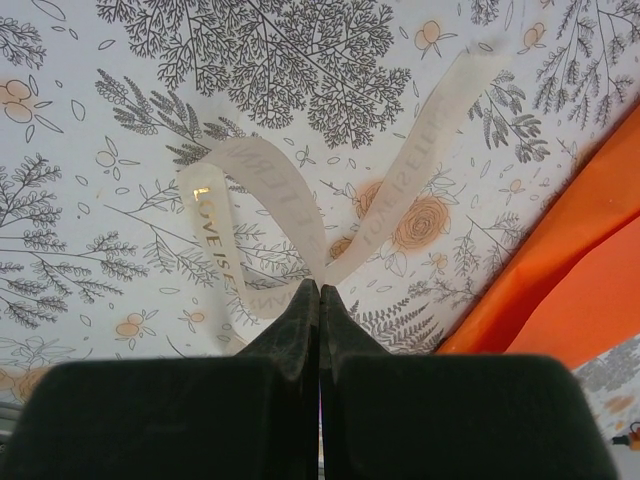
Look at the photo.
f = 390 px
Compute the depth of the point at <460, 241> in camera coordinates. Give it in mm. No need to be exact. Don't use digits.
Two hundred ninety-six millimetres.
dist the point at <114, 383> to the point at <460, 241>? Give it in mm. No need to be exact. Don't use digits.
Two hundred ninety-three millimetres.
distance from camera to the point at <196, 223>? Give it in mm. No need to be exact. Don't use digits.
Two hundred twenty-one millimetres.
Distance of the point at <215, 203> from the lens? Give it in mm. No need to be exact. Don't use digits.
Two hundred seventeen millimetres.
